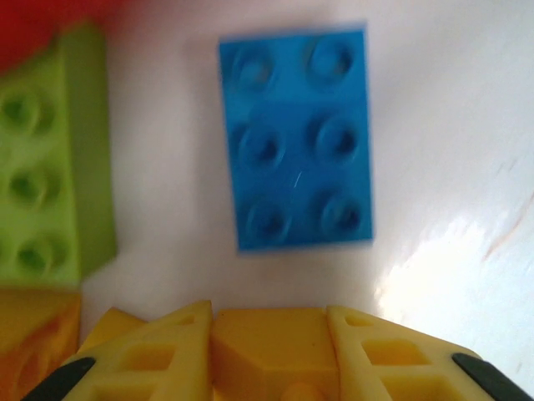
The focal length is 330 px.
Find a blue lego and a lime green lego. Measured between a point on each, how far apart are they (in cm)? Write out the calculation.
Blue lego: at (295, 88), depth ~ 7.1 cm
Lime green lego: at (56, 205), depth ~ 7.7 cm
Offset in the image plane ~ 6.1 cm
Depth offset = 7.7 - 7.1 = 0.6 cm
Total distance = sqrt(offset in the image plane**2 + depth offset**2) = sqrt(6.1**2 + 0.6**2) = 6.1 cm
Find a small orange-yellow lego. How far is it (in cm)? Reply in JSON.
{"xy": [335, 352], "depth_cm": 7.4}
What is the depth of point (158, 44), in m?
0.09
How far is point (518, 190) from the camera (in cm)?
9.2
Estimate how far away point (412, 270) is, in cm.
9.6
